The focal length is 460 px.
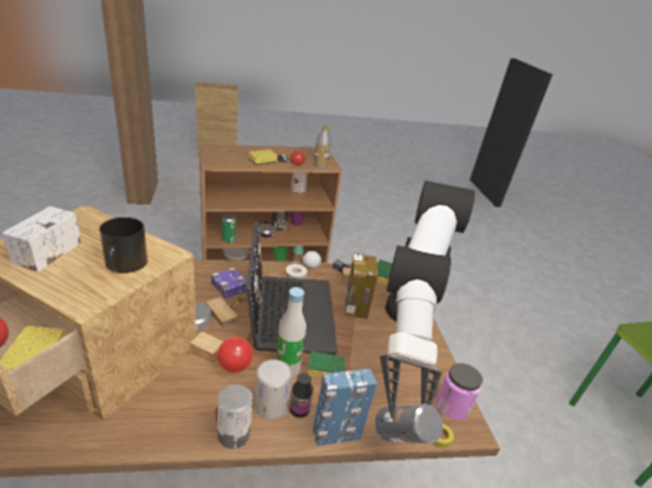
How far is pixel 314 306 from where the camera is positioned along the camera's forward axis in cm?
127.6

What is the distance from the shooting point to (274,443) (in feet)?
2.963

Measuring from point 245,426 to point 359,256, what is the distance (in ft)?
1.885

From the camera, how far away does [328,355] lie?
3.572 feet

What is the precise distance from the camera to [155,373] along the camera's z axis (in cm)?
99.9

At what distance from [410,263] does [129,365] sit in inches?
24.03

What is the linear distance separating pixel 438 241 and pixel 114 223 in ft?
2.195

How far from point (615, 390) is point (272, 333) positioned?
6.126 feet

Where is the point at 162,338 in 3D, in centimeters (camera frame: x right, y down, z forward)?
(-35.7, 20.6, 97.8)

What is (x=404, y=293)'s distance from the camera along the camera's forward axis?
3.053 feet

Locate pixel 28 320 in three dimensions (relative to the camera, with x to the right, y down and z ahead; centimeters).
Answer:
(-61.0, 15.6, 90.9)

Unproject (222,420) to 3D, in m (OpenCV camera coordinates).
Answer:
(-0.195, 0.335, 0.837)

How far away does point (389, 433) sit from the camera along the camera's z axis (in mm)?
837

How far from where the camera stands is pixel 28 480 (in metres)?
1.424

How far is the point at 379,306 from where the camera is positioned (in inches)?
52.64

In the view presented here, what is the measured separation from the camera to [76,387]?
2.806 feet
